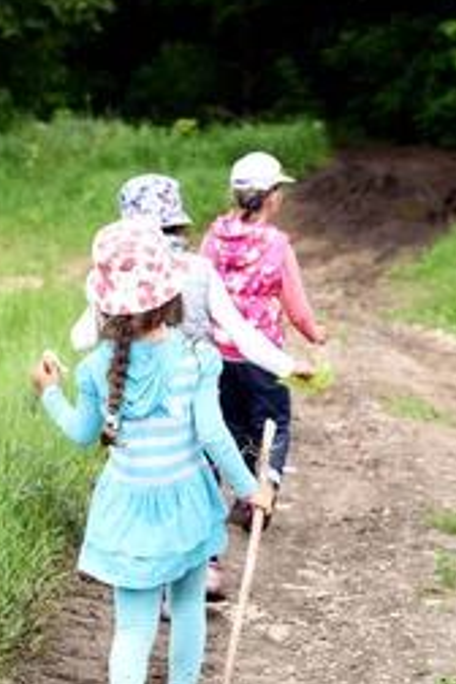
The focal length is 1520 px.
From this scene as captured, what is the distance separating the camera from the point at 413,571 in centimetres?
659

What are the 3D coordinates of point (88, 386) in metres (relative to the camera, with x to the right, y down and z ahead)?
(-0.41, 0.13, 4.52)

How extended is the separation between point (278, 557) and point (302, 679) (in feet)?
4.65

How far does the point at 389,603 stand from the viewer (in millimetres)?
6173

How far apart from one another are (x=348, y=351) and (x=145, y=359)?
815 centimetres

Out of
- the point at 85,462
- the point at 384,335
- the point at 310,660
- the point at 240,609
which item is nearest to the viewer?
the point at 240,609

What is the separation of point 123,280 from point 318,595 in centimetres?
244

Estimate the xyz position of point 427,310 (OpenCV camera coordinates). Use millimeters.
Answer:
(2013, -315, 15222)

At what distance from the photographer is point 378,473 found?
836 cm

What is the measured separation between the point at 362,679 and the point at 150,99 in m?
30.2

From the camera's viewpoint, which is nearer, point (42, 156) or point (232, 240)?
point (232, 240)

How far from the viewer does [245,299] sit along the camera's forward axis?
649 centimetres

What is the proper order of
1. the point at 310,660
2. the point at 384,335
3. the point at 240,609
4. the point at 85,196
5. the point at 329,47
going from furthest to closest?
the point at 329,47, the point at 85,196, the point at 384,335, the point at 310,660, the point at 240,609

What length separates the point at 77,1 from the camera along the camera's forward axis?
1068 inches

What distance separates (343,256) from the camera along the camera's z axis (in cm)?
1899

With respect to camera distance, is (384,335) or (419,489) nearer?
(419,489)

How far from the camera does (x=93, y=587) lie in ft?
19.6

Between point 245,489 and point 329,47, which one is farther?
point 329,47

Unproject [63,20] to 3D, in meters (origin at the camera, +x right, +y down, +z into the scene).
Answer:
(-2.91, -5.72, 27.23)

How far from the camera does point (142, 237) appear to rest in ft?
14.3

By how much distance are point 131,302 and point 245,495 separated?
76 cm

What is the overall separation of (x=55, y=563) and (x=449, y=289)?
10.3 m

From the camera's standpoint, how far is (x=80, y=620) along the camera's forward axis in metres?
5.62
